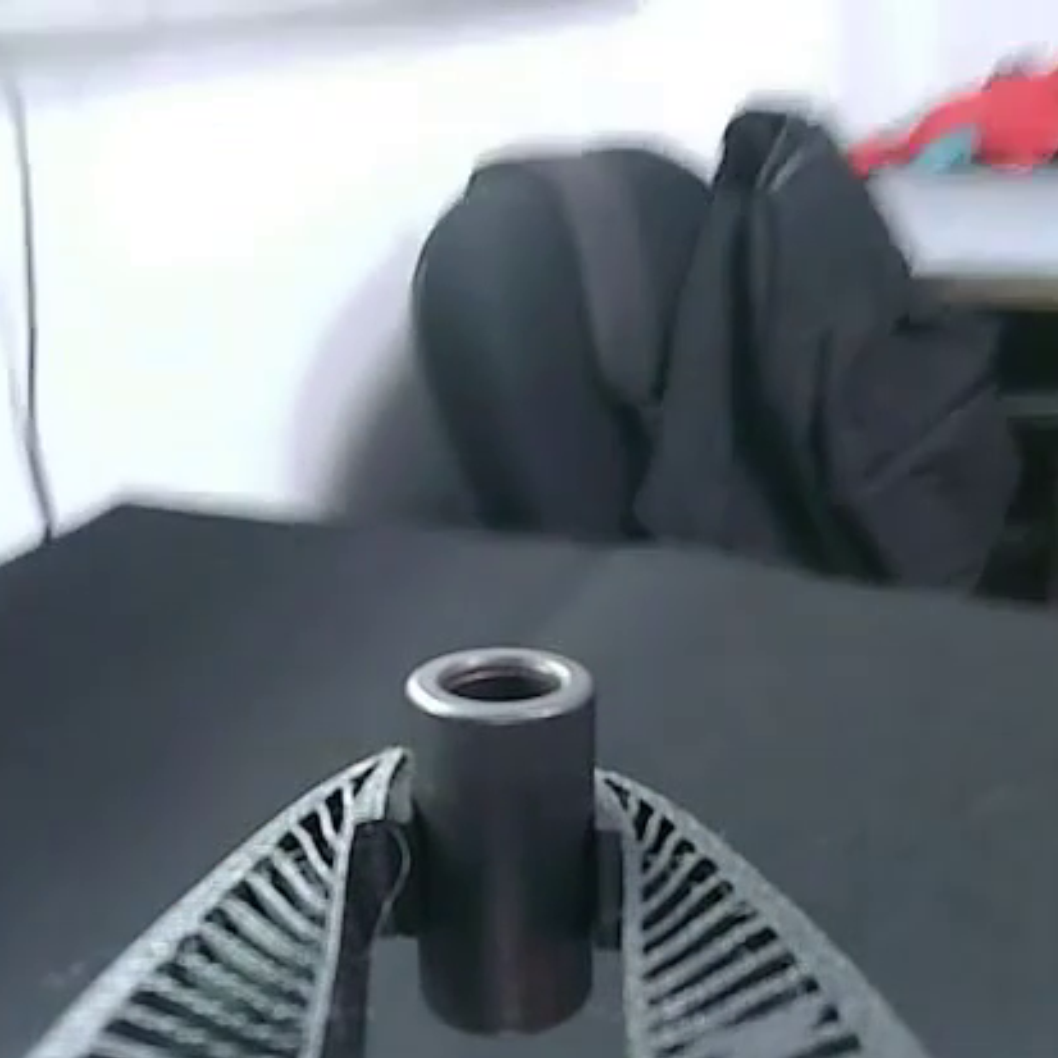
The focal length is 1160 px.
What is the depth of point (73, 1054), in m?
0.088
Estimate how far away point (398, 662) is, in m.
0.441
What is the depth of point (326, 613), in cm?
48.7
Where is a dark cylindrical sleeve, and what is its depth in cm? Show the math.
Location: (498, 856)
Opposite edges: (490, 1034), (508, 650)
Size in pixels = √((508 - 490)² + (1034 - 650)²) = 384 px
Real size ≈ 4.1 cm
Distance = focal length · real size / size in pixels = 1160 · 4.1 / 384 = 12.4 cm
